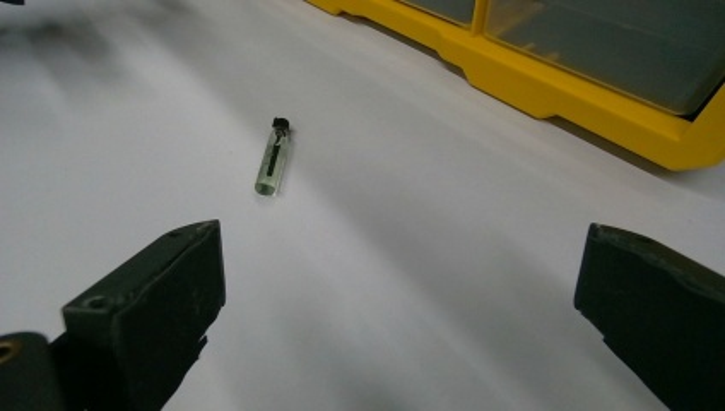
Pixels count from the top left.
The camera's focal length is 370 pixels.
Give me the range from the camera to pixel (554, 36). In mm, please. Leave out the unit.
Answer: 190
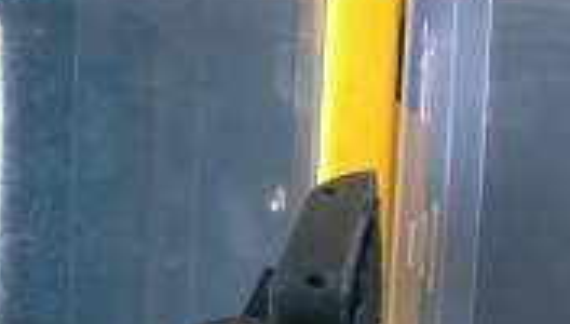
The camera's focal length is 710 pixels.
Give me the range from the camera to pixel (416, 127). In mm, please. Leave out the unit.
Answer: 113
